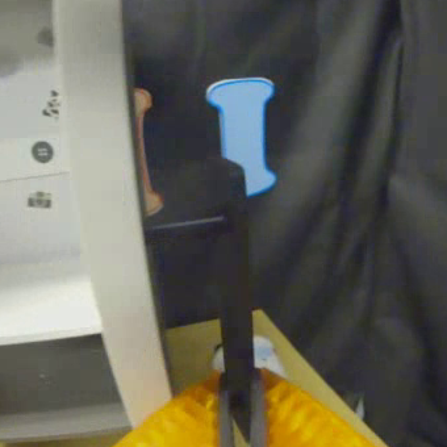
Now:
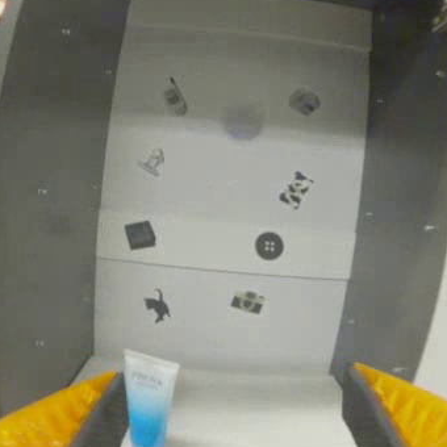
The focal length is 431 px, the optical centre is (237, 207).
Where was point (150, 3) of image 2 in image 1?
out of view
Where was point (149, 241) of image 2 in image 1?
out of view
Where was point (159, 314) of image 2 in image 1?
out of view
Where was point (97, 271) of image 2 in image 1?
out of view
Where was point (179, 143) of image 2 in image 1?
out of view
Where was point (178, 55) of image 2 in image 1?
out of view
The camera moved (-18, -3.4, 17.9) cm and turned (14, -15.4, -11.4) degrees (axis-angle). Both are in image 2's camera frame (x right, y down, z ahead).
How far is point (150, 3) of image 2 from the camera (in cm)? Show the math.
In image 1: out of view, so can't triangulate
Depth ~ 56.2 cm
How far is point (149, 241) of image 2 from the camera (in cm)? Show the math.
In image 1: out of view, so can't triangulate
Depth ~ 57.5 cm
